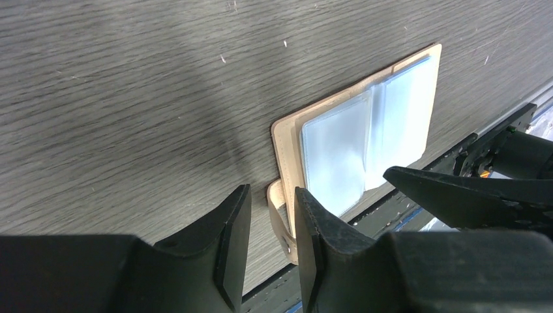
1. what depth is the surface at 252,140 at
I'd say 156 millimeters.
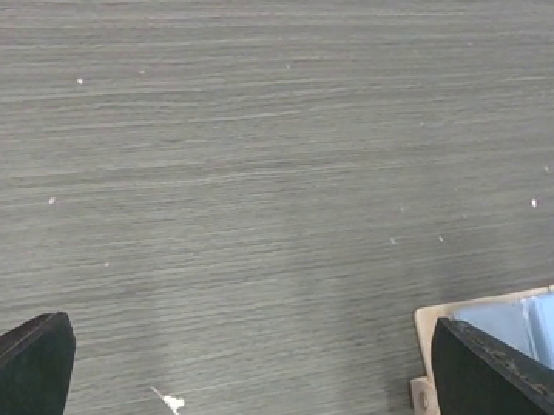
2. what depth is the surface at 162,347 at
I'd say 355 millimeters.
